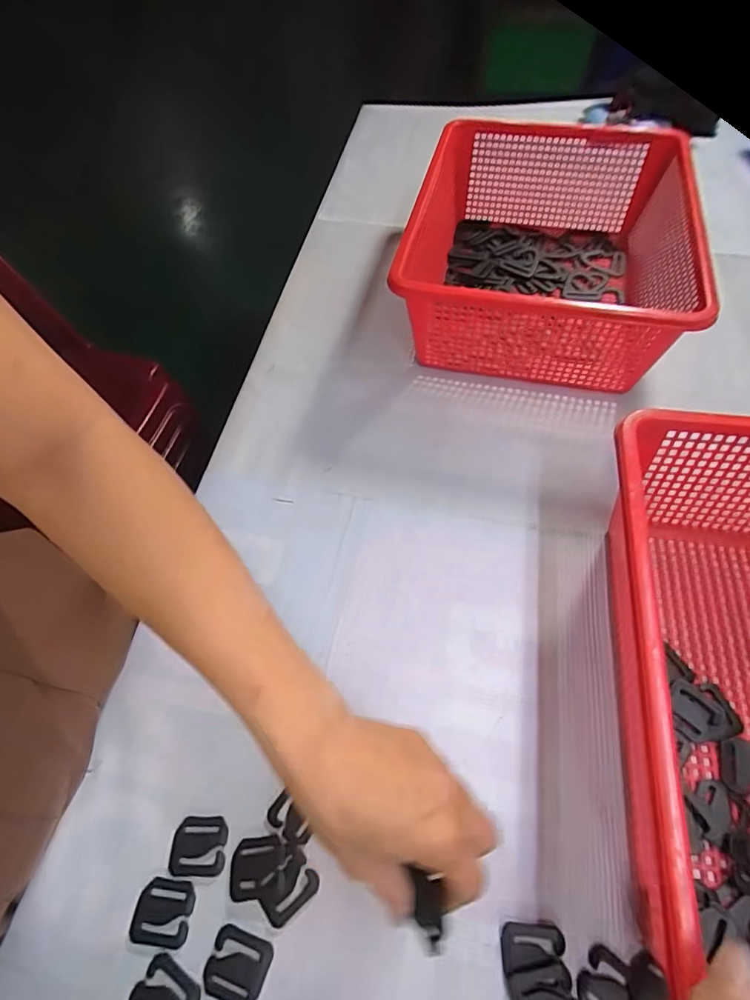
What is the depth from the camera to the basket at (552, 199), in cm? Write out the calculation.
Edges: (386, 277), (715, 277)
Actual size parallel to the image plane: about 40.3 cm
Apparent size = 715 - 386 = 329 px
Focal length: about 490 px
Distance = focal length * actual size / apparent size = 490 * 40.3 / 329 = 60.0 cm
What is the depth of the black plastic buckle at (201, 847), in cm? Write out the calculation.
Edges: (198, 816), (198, 878)
Actual size parallel to the image plane: about 4.4 cm
Apparent size = 878 - 816 = 62 px
Distance = focal length * actual size / apparent size = 490 * 4.4 / 62 = 34.8 cm
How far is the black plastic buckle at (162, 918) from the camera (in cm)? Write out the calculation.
Edges: (170, 878), (155, 948)
Actual size parallel to the image plane: about 4.8 cm
Apparent size = sqrt((170 - 155)^2 + (948 - 878)^2) = 72 px
Distance = focal length * actual size / apparent size = 490 * 4.8 / 72 = 32.7 cm
